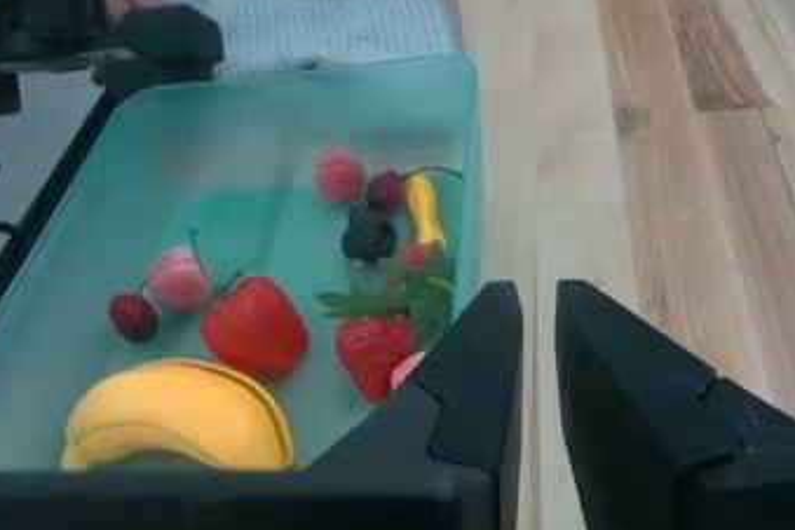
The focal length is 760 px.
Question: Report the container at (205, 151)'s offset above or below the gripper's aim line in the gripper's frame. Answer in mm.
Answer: down by 78

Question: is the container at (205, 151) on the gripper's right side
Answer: No

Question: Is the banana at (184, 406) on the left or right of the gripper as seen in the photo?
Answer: left

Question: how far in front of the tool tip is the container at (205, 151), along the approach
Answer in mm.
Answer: 298

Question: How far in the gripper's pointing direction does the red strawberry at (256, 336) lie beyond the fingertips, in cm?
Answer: 17.8

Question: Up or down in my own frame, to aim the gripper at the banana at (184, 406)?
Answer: down

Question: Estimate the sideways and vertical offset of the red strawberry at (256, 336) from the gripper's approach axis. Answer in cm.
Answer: left by 9.8, down by 11.9

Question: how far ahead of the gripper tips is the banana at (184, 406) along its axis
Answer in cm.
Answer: 14.6

